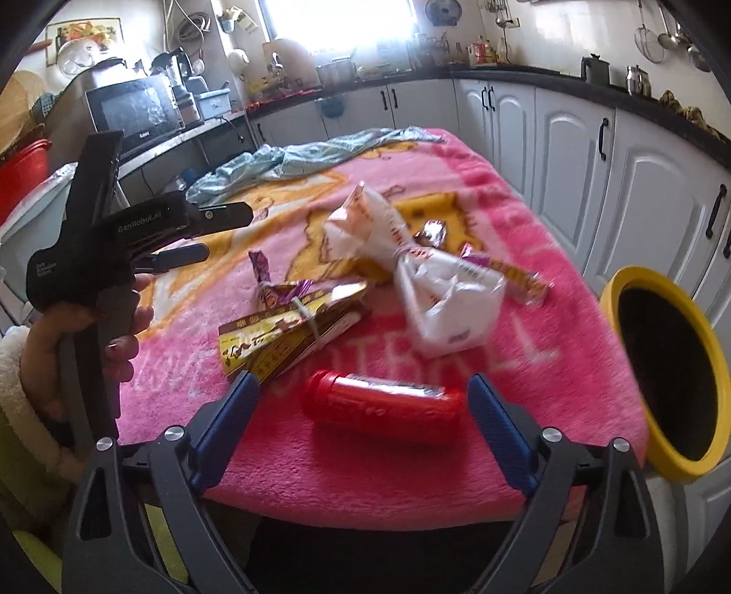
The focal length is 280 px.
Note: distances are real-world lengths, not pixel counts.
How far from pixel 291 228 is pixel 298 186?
0.577ft

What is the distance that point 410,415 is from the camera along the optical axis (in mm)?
137

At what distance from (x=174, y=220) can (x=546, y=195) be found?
3.837 feet

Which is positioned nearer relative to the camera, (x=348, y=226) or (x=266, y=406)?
(x=266, y=406)

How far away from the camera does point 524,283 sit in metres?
0.20

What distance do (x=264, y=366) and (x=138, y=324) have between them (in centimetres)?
10.0

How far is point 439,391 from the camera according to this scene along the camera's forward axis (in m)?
0.14

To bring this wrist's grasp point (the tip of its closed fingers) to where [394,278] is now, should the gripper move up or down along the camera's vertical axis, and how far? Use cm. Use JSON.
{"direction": "up", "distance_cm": 5.4}

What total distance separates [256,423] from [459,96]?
6.095ft

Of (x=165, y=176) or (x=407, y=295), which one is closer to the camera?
(x=407, y=295)

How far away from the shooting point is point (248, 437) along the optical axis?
0.546 feet

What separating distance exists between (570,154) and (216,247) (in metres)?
1.02

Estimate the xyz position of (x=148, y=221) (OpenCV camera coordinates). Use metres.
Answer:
(-0.111, -0.041, 0.109)

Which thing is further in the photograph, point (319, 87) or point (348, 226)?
point (319, 87)

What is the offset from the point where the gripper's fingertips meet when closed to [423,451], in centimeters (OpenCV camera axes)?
(3.3, 5.0, 1.2)

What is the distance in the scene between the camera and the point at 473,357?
0.18 m

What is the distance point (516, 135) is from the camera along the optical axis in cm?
92.5

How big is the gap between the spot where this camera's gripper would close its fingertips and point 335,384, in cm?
3.6

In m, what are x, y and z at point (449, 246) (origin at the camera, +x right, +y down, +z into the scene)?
(0.088, -0.056, 0.272)

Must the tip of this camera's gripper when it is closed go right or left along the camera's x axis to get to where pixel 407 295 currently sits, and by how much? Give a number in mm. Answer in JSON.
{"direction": "right", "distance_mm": 29}

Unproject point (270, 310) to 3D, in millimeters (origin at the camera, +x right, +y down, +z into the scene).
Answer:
(-72, 7, 210)

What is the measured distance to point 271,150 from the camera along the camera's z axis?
60.7 cm

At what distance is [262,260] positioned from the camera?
0.802 feet

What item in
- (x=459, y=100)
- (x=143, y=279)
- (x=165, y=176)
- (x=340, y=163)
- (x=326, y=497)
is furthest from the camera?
(x=459, y=100)

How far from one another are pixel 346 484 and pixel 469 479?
69 mm

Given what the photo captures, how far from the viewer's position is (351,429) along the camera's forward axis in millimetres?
150

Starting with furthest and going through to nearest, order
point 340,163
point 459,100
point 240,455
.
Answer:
point 459,100 > point 340,163 > point 240,455
